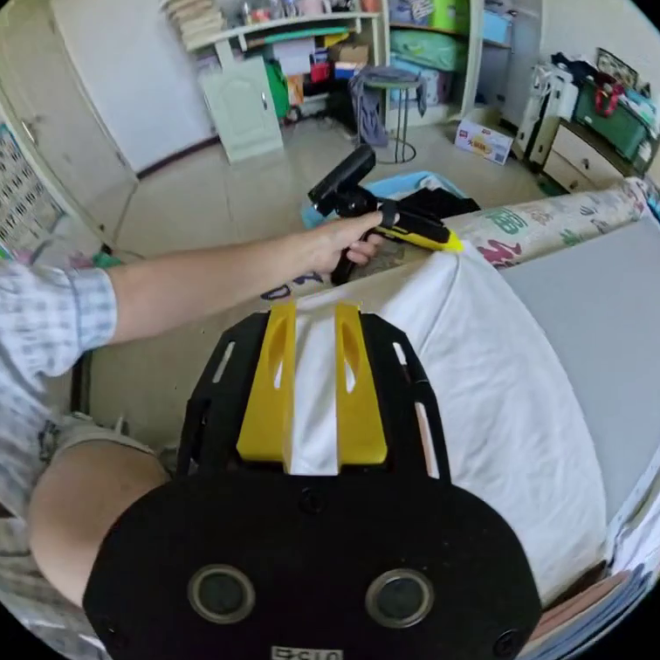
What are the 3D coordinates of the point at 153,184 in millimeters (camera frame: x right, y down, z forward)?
(-1918, -1550, 1963)

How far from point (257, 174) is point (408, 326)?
1.953 m

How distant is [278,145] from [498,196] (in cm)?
186.4

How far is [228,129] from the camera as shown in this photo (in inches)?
59.40

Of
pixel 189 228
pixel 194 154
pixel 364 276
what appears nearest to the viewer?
pixel 364 276

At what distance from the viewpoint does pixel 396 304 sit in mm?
331

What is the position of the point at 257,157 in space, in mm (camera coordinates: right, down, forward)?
(-633, -1520, 1801)

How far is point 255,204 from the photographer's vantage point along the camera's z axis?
150.1cm

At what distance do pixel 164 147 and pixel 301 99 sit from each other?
5.377ft

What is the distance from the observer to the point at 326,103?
191.1 cm

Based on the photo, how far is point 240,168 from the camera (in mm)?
1755

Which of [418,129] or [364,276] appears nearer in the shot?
[364,276]

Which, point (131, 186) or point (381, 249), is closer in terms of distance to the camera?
point (381, 249)

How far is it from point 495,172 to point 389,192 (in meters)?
1.342

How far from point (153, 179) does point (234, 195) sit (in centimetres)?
153.3

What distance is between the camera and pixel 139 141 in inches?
67.10

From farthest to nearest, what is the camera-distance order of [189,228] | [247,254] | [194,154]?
[194,154]
[189,228]
[247,254]

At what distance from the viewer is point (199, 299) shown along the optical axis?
0.890 ft

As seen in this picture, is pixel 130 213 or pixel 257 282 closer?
pixel 257 282

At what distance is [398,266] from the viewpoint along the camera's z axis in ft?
1.323

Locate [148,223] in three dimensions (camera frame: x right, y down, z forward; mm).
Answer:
(-1556, -897, 1645)

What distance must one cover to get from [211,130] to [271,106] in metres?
1.053

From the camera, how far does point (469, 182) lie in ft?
4.649
